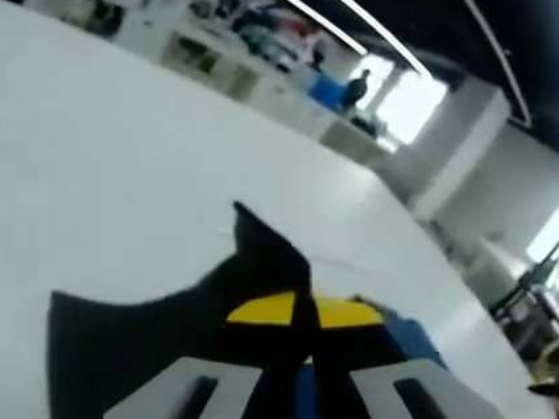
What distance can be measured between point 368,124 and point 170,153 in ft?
8.685

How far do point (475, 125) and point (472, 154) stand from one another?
499mm

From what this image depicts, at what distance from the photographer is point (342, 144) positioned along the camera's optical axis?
264.8 centimetres

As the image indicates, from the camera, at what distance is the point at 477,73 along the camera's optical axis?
330.5cm

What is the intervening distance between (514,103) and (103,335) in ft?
17.189

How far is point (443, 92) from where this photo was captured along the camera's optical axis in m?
4.046

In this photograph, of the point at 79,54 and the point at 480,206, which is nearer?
the point at 79,54

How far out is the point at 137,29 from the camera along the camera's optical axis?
58.84 inches

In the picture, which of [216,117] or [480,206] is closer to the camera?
[216,117]

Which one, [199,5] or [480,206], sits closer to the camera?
[480,206]

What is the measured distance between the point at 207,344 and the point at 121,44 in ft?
7.239

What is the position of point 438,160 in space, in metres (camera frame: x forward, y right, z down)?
(3.743, 2.417, -0.709)

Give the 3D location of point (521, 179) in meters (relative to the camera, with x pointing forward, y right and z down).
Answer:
(3.218, 3.830, -0.345)

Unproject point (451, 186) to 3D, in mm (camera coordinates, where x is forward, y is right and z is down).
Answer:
(3836, 2712, -306)

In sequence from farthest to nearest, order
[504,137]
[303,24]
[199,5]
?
[303,24]
[199,5]
[504,137]

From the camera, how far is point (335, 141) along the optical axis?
2613 mm

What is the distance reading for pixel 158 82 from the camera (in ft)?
1.933

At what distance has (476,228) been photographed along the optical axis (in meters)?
3.697

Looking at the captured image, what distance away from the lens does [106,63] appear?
19.24 inches

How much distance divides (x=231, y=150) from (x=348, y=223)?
0.278m

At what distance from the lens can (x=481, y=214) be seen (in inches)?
144.73

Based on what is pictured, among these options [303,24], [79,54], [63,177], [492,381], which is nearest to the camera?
[63,177]

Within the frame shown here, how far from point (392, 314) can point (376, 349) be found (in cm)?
35.2
